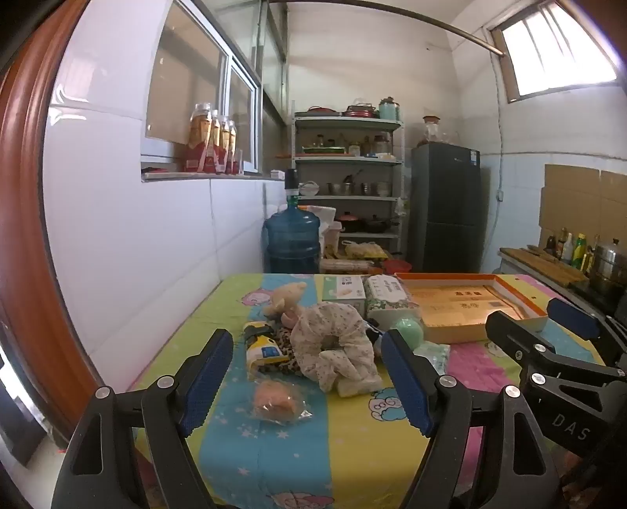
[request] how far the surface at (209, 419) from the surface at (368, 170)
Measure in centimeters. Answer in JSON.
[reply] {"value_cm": 245.1}
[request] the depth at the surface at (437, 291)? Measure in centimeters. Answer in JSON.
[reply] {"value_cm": 49.0}
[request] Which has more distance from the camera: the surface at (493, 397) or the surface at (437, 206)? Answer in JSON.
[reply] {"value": "surface at (437, 206)"}
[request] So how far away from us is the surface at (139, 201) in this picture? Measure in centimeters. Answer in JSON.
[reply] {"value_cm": 29.3}
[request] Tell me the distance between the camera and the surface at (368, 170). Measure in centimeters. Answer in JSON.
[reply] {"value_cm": 225.9}
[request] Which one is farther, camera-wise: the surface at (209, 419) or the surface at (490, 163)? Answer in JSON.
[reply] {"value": "surface at (490, 163)"}
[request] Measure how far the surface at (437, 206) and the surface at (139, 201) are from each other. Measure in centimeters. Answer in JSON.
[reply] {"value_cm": 213.4}
